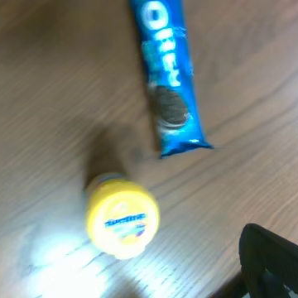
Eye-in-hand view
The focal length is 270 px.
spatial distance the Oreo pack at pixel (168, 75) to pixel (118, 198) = 13.1 centimetres
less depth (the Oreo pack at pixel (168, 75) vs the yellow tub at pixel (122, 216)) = The yellow tub
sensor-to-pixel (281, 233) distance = 35.6 centimetres
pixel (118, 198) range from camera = 20.4 centimetres
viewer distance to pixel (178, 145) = 27.9 centimetres
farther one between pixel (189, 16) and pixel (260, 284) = Pixel (189, 16)
